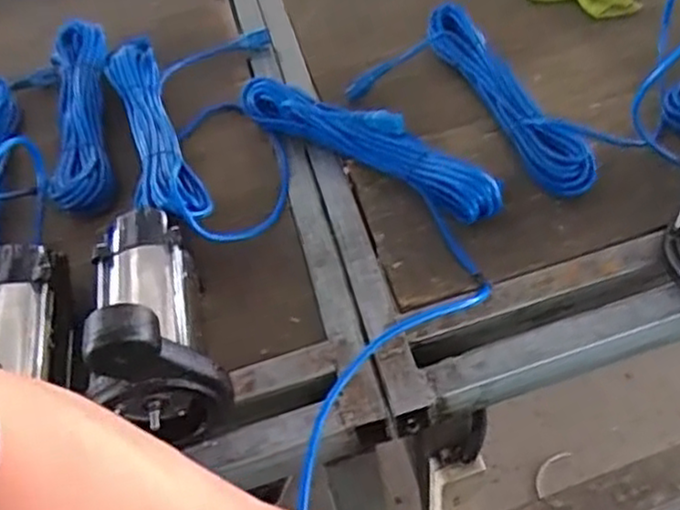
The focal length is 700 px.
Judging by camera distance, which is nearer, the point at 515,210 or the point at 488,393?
the point at 488,393

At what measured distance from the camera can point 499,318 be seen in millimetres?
708

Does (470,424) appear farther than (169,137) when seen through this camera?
No

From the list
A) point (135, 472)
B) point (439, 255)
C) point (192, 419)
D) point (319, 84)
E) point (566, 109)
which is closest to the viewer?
point (135, 472)

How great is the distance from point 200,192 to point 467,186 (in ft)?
1.046

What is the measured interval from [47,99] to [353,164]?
52.8 cm

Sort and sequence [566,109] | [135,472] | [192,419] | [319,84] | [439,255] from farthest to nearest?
[319,84], [566,109], [439,255], [192,419], [135,472]

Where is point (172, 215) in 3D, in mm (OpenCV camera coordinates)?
(-182, -43, 781)

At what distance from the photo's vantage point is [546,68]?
3.134ft

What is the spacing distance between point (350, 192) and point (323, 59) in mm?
265

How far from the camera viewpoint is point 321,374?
2.271 ft

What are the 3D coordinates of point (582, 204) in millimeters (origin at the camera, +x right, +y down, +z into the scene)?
(278, -58, 779)

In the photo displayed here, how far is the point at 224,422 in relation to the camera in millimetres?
686

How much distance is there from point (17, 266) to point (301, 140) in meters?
0.369

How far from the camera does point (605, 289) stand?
0.728 metres

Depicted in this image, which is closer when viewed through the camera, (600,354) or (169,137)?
(600,354)

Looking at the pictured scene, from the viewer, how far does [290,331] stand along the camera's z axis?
0.741 meters

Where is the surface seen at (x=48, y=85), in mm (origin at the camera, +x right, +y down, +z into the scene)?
(-429, -253, 1071)

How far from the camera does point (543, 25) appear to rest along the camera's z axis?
101.0 centimetres

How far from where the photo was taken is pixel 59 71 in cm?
107.5

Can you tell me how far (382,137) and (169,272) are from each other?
0.291m

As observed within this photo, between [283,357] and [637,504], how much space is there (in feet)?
1.143

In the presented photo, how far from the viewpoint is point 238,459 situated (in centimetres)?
65.3
